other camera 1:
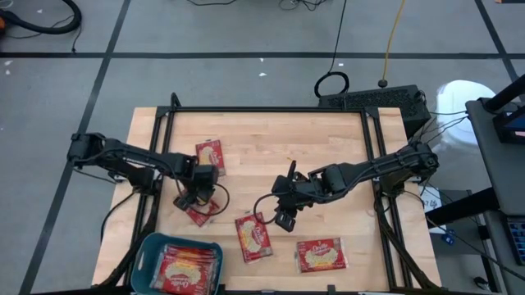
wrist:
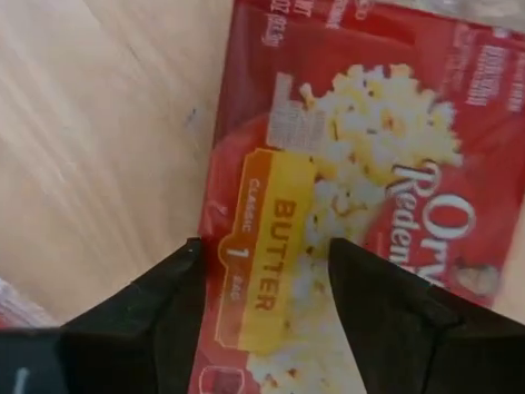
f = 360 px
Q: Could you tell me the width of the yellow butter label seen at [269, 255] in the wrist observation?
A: ~2.3 cm
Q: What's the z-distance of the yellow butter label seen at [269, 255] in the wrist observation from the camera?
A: ~10.6 cm
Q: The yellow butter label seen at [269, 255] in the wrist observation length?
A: ~6.1 cm
